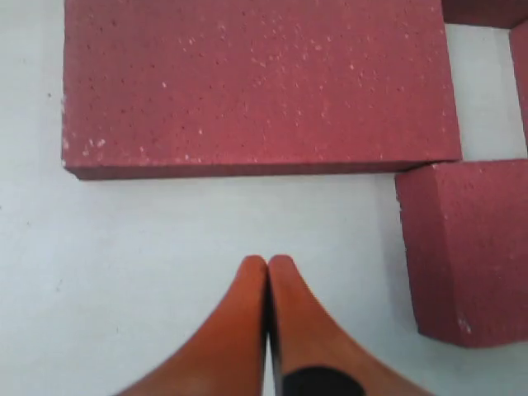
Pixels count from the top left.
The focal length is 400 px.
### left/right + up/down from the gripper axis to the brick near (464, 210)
It's 12.9 centimeters right and 4.0 centimeters down in the gripper's frame.

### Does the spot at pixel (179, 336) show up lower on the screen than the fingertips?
Yes.

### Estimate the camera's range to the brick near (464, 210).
I'd estimate 26.6 centimeters.

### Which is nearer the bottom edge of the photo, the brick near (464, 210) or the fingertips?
The fingertips are closer to the bottom edge than the brick near (464, 210).

